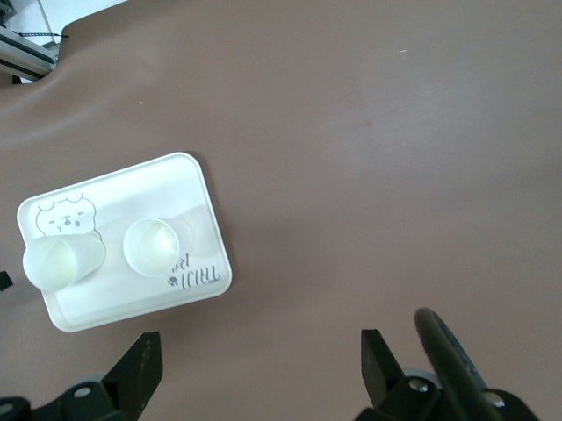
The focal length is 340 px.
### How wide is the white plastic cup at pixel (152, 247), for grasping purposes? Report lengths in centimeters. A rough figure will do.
9

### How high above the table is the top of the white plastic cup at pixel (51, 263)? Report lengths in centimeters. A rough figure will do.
10

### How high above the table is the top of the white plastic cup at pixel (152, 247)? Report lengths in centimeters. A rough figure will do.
8

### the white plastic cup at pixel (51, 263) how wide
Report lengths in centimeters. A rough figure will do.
7

